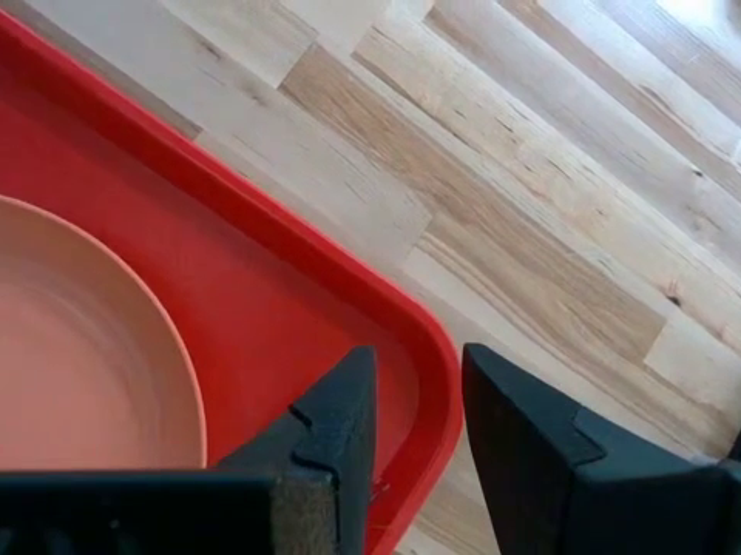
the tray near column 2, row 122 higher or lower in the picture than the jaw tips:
Higher
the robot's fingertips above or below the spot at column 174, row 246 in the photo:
Below
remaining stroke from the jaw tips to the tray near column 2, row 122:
18.0 cm
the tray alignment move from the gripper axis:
Left 20.9 cm / up 4.1 cm
